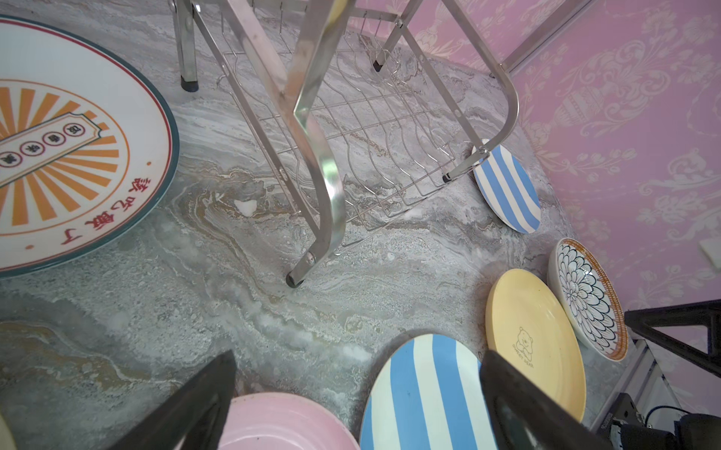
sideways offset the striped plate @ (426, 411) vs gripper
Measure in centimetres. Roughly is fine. Right 7 cm.
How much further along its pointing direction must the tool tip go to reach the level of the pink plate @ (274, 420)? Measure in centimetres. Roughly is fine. Roughly 5 cm.
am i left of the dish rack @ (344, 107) No.
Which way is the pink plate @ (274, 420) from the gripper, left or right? Left.
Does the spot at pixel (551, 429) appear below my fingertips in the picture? Yes.
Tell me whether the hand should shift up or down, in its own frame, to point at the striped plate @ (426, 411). Down.
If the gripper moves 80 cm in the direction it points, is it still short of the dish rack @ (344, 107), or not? No.
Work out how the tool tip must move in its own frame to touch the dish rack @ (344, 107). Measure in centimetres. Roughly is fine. Left 2 cm, up 6 cm, forward 35 cm.
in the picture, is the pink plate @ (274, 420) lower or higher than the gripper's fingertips Lower.
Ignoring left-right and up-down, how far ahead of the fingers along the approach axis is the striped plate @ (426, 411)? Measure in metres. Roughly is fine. Roughly 0.09 m.
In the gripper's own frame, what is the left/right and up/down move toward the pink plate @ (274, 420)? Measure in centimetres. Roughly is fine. Left 7 cm, down 13 cm.
